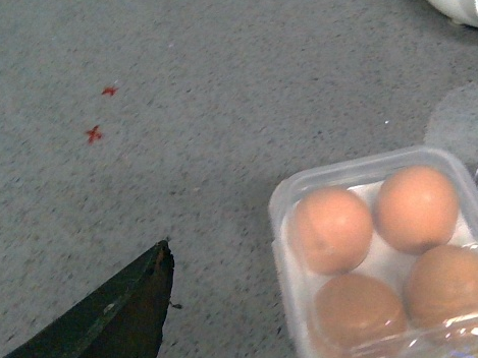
[request] If this photo were printed on thin paper and viewed from the printed side, on which side would the top egg at (417, 207) be: right or left?
[reply] right
[request] In the camera view, is neither 'the gripper is right of the top egg at (417, 207)' nor 'the top egg at (417, 207) is left of the gripper' false?
[reply] no
